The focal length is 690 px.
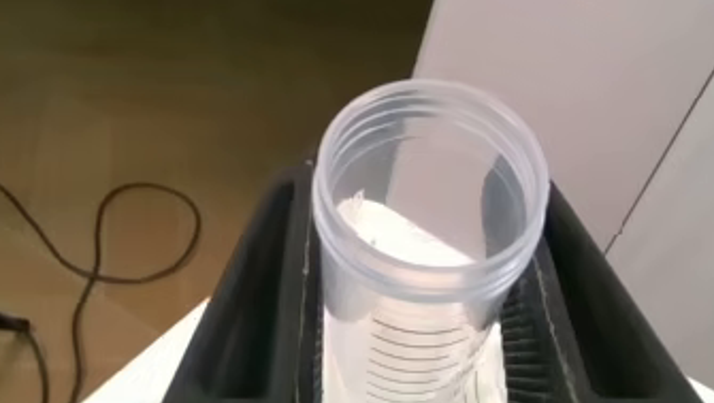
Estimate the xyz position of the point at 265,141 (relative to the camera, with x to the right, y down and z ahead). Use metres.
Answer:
(-0.226, -0.147, 1.697)

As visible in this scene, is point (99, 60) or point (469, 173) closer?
point (469, 173)

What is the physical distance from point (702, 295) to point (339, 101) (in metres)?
1.116

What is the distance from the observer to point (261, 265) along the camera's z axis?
0.096 metres

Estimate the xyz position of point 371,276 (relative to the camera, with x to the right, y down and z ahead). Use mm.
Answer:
(2, 10, 94)

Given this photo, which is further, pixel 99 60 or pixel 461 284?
pixel 99 60

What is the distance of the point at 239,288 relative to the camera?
92 mm

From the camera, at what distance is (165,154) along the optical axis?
1577mm

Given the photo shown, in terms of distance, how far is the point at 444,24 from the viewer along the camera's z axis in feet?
2.935

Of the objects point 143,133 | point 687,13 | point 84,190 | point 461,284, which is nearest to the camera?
point 461,284

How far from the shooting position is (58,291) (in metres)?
1.224

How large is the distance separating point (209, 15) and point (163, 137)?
2.217 feet

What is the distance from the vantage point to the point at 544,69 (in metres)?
0.933

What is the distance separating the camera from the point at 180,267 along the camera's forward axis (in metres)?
1.328

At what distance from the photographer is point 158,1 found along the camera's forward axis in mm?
2160

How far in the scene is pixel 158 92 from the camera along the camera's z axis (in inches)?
69.49

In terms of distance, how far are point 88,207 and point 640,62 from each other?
1.060 meters

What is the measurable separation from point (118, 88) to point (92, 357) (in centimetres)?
83.9

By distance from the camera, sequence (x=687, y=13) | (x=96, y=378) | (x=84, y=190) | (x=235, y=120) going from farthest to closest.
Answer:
1. (x=235, y=120)
2. (x=84, y=190)
3. (x=96, y=378)
4. (x=687, y=13)

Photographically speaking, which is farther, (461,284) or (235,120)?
(235,120)

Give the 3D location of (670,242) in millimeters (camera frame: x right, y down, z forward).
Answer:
(481, 62, 1070)

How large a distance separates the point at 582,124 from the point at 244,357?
38.33 inches

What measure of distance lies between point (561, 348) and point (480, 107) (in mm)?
37
